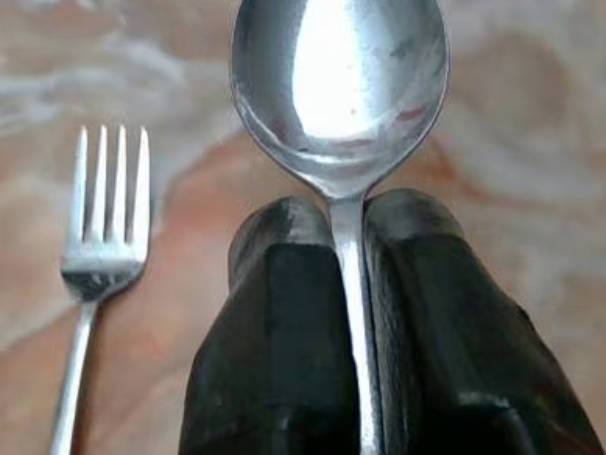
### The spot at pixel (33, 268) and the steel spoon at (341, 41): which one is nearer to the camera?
steel spoon at (341, 41)

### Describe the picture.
A black two-fingered gripper is around the handle of a shiny metal spoon, with a metal fork lying to its left.

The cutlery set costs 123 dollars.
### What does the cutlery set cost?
123 dollars

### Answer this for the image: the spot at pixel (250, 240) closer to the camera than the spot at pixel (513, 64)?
yes

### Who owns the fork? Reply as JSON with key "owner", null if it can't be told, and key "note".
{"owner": null, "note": "The photo doesn't show who owns the fork."}

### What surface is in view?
It is a smooth, marbled surface in pinkish-brown and whitish tones.

